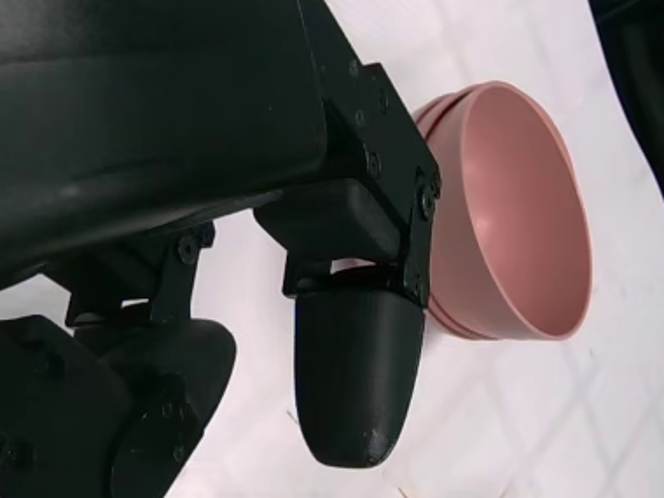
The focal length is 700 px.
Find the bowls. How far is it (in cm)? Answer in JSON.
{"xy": [514, 210], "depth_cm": 37.6}
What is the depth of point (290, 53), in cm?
8.4
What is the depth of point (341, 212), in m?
0.116
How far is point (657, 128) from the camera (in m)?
0.870
